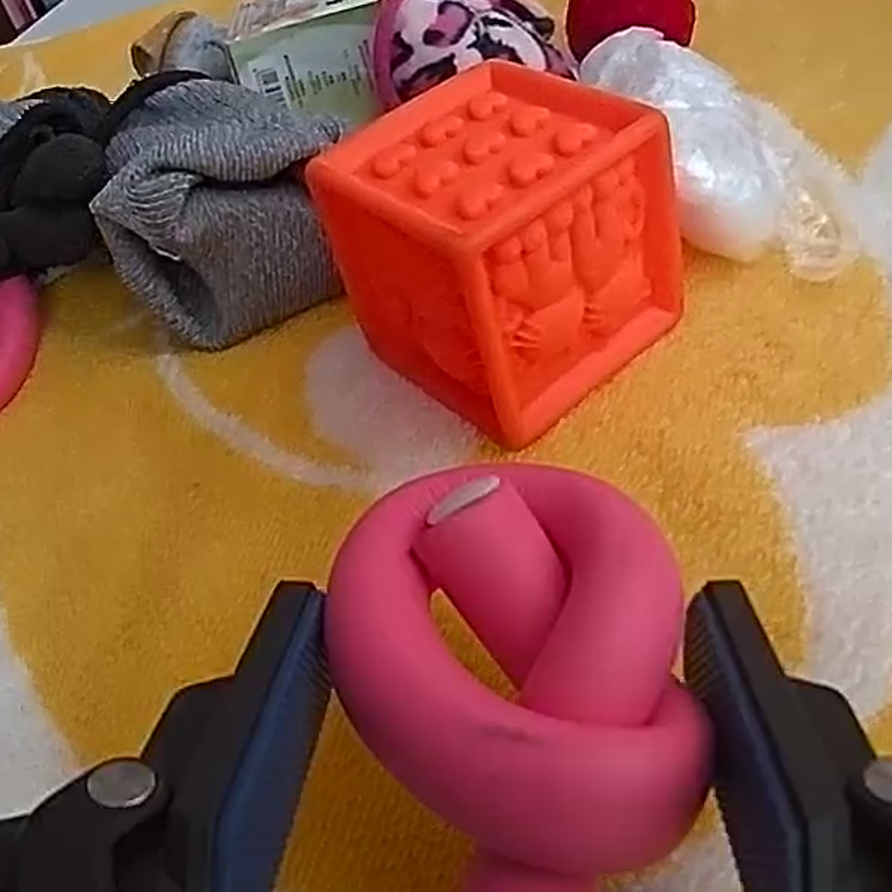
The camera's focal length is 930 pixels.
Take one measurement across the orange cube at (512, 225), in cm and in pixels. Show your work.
Real span ~ 7.3 cm
Edges: (439, 85), (597, 388)
Span in the image = sqrt((597 - 439)**2 + (388 - 85)**2) = 342 px
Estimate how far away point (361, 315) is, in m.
0.203
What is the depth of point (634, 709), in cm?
9.9
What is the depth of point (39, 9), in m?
1.651
